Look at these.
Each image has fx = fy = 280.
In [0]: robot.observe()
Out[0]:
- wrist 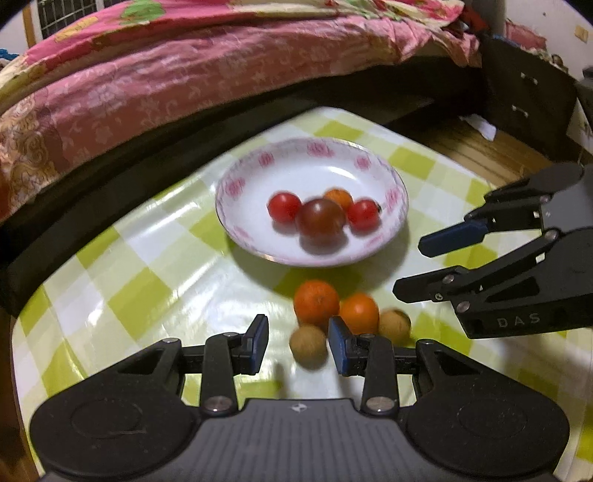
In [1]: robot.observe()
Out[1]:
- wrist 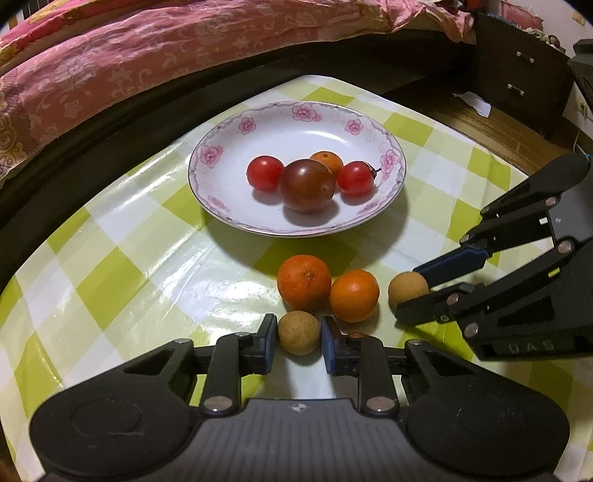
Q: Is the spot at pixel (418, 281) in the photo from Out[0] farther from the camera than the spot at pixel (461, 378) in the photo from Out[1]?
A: yep
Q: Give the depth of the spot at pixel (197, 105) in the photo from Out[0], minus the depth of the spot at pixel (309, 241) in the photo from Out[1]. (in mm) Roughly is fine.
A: 75 millimeters
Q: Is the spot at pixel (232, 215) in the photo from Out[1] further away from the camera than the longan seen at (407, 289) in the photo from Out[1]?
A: yep
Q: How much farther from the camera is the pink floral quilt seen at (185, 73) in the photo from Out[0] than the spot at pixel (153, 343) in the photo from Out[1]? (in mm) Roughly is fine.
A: 90 millimeters
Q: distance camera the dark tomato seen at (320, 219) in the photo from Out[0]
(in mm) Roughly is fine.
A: roughly 216 millimeters
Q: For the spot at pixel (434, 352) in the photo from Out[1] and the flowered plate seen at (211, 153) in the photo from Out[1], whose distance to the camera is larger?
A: the flowered plate seen at (211, 153) in the photo from Out[1]
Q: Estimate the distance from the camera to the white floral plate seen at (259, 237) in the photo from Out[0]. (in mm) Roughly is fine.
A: roughly 242 millimeters
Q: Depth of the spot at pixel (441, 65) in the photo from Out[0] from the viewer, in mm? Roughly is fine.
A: roughly 648 millimeters
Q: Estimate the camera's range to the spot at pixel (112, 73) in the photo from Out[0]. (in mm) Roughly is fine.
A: roughly 199 millimeters
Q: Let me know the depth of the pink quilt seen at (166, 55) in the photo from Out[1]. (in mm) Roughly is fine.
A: roughly 212 millimeters
